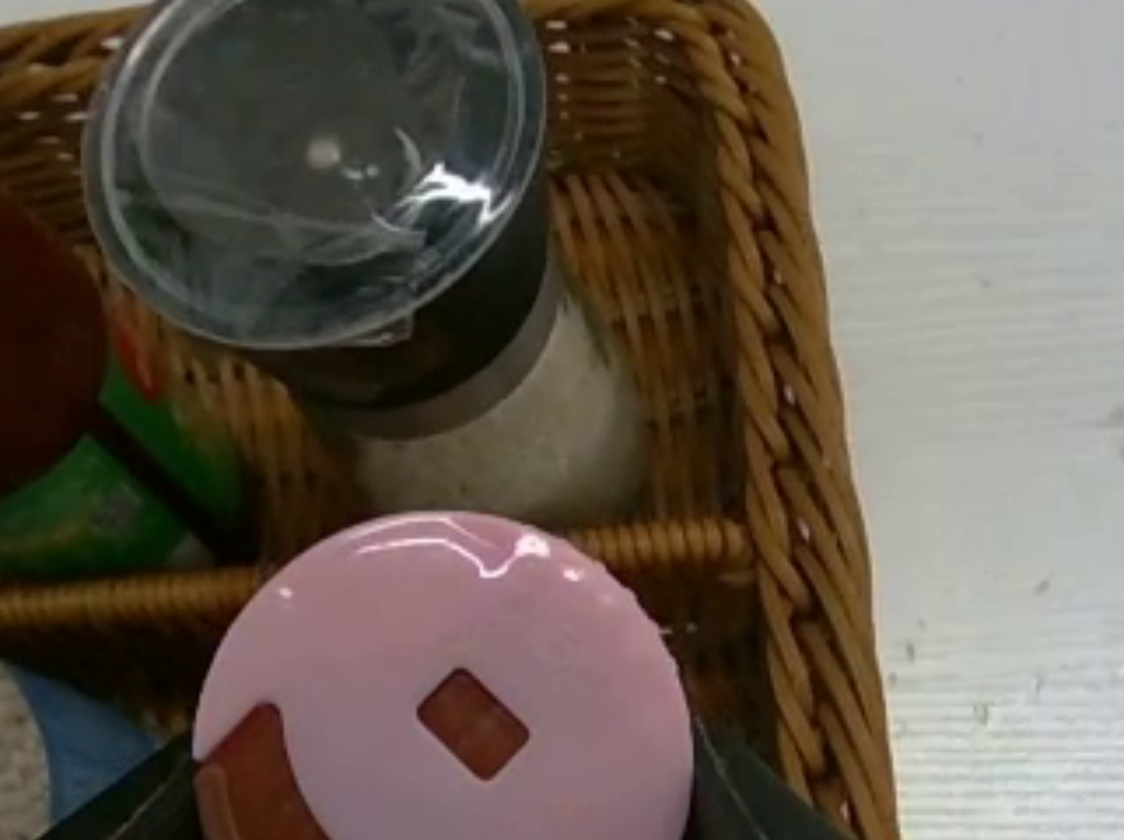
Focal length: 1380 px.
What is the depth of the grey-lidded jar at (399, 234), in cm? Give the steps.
Actual span ≈ 5.3 cm
Opposite edges: (152, 304), (549, 192)
Apparent span = √((549 - 152)² + (304 - 192)²) = 412 px
Depth = focal length · actual span / apparent span = 1380 · 5.3 / 412 = 17.8 cm
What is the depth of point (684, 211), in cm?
30.9
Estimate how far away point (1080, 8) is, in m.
0.32
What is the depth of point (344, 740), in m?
0.13
